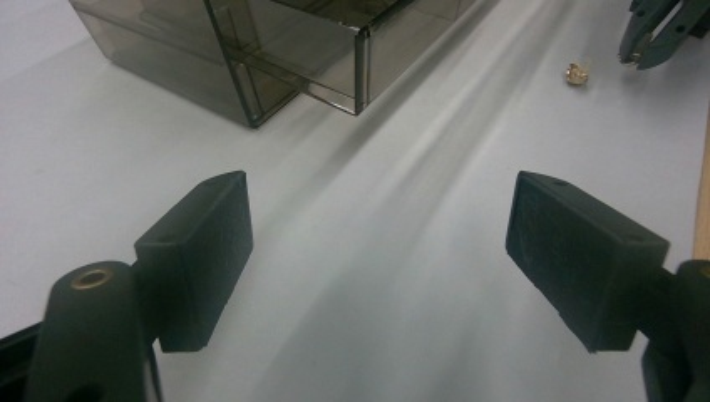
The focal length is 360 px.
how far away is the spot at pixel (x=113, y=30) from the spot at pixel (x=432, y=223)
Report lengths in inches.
7.9 inches
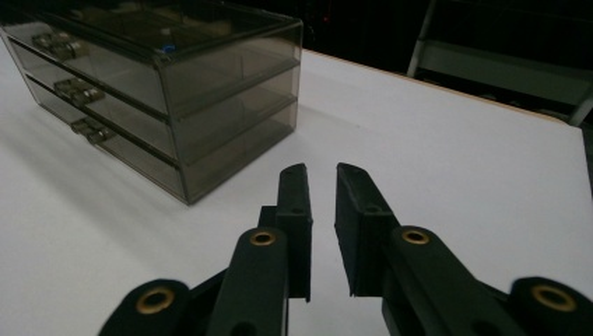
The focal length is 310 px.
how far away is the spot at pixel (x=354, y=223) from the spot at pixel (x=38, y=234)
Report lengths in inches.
8.5 inches
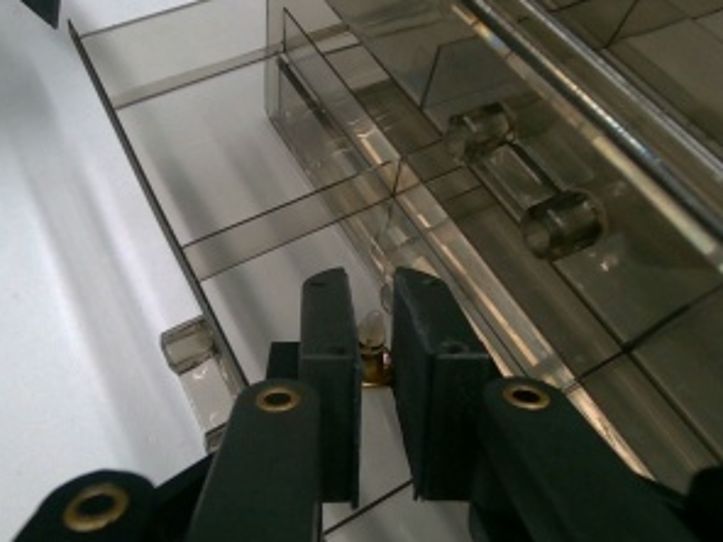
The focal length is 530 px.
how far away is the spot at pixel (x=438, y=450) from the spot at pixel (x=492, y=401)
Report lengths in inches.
0.5 inches
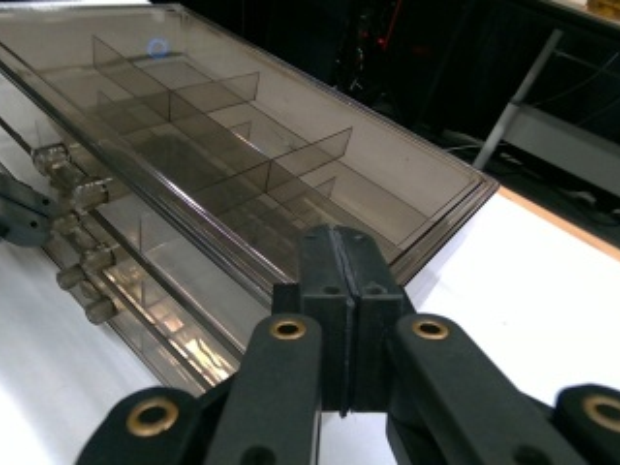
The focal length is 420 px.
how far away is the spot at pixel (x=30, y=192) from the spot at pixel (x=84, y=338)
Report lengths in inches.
2.8 inches
